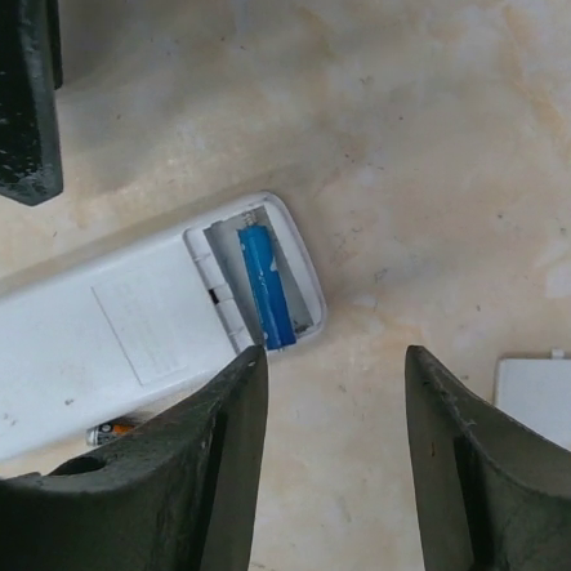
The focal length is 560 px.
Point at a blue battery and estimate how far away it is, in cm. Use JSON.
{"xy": [258, 257], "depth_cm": 18.9}
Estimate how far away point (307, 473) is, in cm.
22.2
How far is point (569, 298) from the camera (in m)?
0.217
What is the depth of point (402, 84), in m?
0.194
